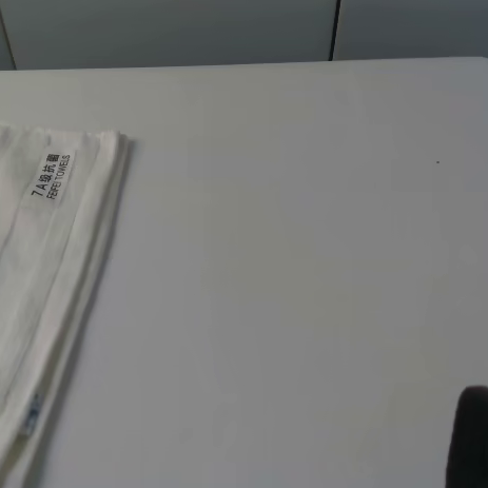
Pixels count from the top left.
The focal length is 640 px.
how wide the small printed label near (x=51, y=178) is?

27 mm

